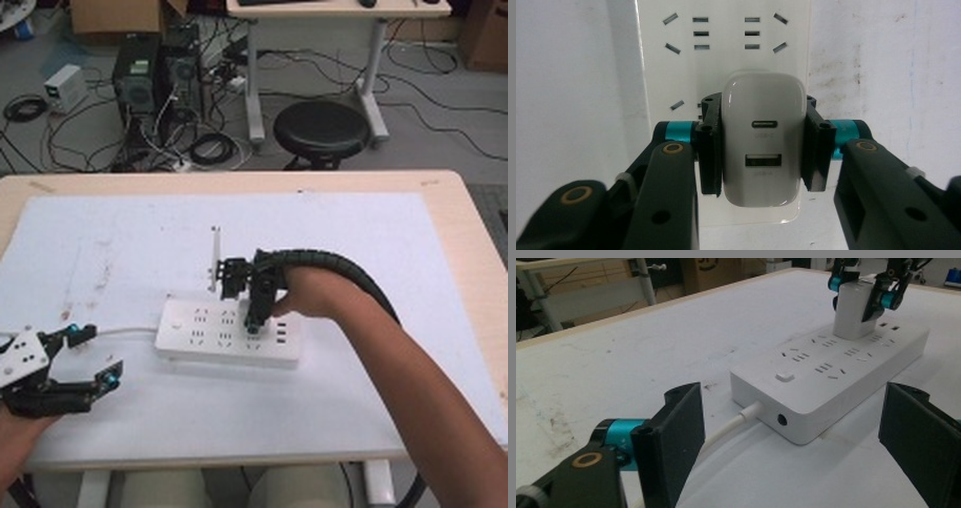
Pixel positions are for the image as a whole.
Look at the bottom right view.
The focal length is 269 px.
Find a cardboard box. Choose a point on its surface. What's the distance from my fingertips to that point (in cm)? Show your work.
Where the fingertips would meet: pixel (791, 414), depth ≈ 11.4 cm
Cardboard box: pixel (718, 268), depth ≈ 249.8 cm
Ahead = object depth - fingertip depth = 249.8 - 11.4 = 238.4 cm
Right of the fingertips ≈ -48.0 cm
Down from the fingertips ≈ -121.6 cm
Distance = sqrt(ahead^2 + right^2 + down^2) = sqrt(238.4^2 + (-48.0)^2 + (-121.6)^2) = 271.9 cm
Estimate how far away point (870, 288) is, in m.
0.243
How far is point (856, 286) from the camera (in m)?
0.247
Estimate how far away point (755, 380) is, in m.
0.208
